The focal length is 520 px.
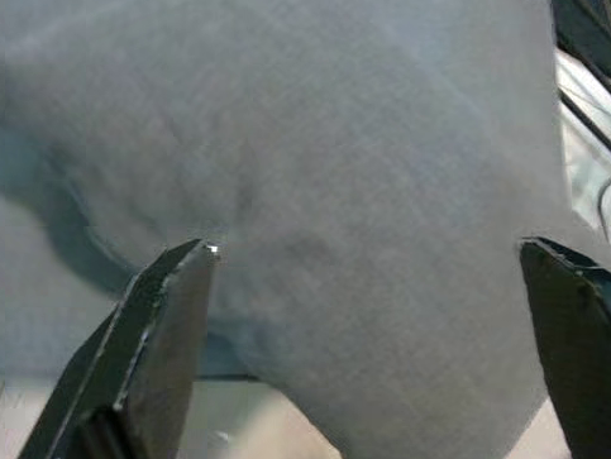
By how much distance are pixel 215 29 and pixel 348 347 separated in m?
0.18

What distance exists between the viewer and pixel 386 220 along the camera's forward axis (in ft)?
0.95

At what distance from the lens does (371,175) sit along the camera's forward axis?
11.31 inches

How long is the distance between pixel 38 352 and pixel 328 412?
181 millimetres

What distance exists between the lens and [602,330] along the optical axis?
0.253ft

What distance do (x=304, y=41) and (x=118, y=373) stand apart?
252mm

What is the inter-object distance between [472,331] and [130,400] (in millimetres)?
262

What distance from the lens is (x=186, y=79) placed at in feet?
0.83

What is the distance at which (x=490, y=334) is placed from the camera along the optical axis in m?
0.31

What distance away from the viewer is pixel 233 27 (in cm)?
27.3

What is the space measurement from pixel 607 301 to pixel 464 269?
0.23 meters

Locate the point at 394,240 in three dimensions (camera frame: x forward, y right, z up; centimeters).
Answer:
(28.8, 5.0, -0.6)

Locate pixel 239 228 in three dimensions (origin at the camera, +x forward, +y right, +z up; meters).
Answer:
(0.261, -0.033, 0.001)

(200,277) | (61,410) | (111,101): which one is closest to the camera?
(61,410)

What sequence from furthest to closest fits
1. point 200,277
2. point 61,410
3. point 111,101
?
point 111,101
point 200,277
point 61,410

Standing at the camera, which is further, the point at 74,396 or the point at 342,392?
the point at 342,392

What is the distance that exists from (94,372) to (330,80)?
0.25m

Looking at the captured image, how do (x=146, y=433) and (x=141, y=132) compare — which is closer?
(x=146, y=433)

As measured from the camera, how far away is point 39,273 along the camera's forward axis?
1.063 ft

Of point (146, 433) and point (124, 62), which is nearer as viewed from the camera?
point (146, 433)

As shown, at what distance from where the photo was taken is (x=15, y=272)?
1.058 feet

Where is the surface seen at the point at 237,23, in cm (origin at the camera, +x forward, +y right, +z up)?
(27.5, -3.7, 11.1)

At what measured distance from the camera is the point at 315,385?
0.28m
